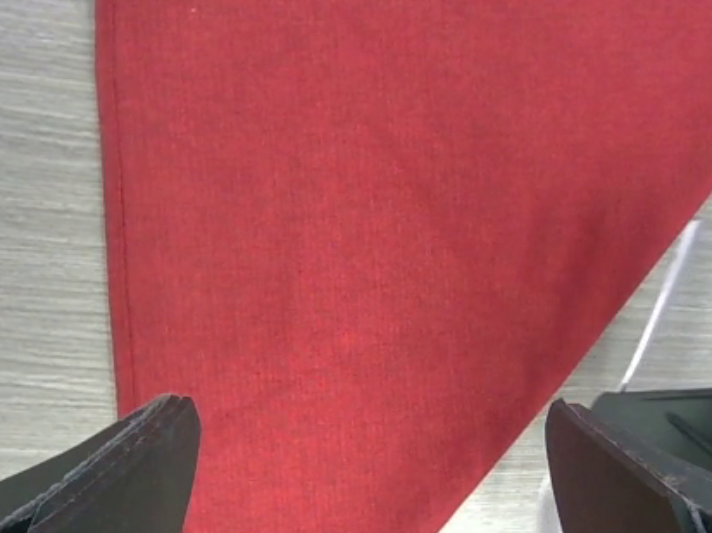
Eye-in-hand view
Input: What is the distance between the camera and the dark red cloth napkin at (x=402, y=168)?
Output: 376 millimeters
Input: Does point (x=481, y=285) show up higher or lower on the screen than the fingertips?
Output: Higher
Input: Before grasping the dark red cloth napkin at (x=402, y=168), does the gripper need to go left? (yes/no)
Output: No
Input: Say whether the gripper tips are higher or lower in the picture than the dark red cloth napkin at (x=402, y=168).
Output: Lower
